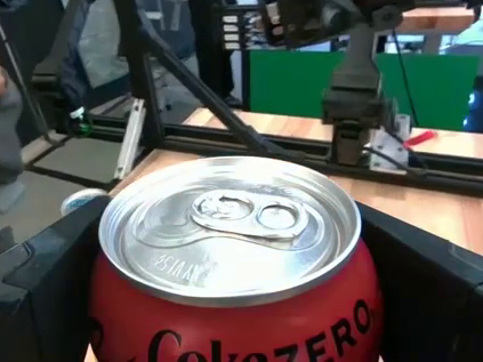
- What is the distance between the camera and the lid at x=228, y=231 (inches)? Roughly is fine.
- approx. 3 in
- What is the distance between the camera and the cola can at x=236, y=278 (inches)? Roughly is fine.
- approx. 3 in
